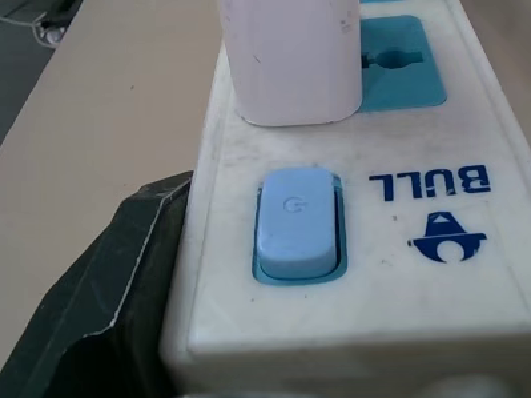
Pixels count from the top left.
What gripper opening do I need for the blue switch located at <294, 232>? around 11 mm
Give me the depth of the blue switch located at <294, 232>. around 72 mm
